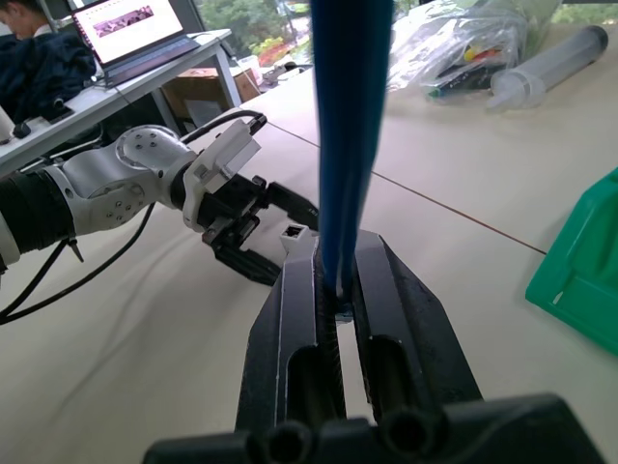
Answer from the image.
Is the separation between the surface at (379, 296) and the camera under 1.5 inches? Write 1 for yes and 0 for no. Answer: 0
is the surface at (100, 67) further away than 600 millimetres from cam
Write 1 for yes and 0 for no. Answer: 1
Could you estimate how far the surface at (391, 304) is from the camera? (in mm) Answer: 67
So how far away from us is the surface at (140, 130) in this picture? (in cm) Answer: 33.9
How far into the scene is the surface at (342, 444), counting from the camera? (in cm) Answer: 5.3
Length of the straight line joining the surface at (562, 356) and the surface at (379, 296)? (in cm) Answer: 20.6
